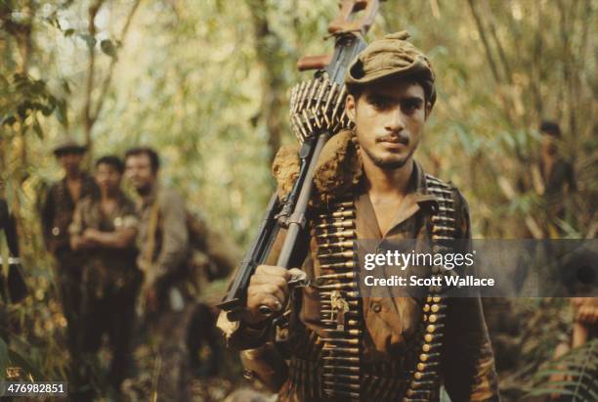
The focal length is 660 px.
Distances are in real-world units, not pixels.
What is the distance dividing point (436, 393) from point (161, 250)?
12.5 ft

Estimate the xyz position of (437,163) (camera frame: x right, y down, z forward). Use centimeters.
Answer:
(126, -34, 603)

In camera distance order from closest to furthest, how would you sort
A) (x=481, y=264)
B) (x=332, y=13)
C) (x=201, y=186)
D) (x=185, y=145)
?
1. (x=481, y=264)
2. (x=332, y=13)
3. (x=185, y=145)
4. (x=201, y=186)

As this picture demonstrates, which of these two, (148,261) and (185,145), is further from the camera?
(185,145)

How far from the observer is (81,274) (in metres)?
6.20

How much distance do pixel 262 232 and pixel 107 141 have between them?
6.68 metres

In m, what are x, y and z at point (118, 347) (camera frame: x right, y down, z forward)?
(-1.69, 1.38, 6.24)

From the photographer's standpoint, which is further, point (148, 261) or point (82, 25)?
point (148, 261)

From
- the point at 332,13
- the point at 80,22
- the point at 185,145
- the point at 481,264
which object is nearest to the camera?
the point at 481,264

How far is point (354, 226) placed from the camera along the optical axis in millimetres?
2562

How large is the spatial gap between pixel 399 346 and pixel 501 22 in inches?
292

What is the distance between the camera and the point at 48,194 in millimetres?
6410

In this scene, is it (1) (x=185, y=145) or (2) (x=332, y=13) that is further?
(1) (x=185, y=145)

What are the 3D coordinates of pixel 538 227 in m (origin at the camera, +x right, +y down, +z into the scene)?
(2.67, 0.29, 7.40)

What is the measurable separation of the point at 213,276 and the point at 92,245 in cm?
114

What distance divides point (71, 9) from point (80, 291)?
9.84 ft

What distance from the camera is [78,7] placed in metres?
4.18

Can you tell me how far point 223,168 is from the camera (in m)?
12.1

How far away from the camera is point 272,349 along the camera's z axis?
2680mm

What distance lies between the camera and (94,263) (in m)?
6.12

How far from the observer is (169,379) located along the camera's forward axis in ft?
19.1

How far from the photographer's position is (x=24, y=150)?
16.5 feet

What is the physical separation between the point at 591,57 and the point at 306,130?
28.4 feet
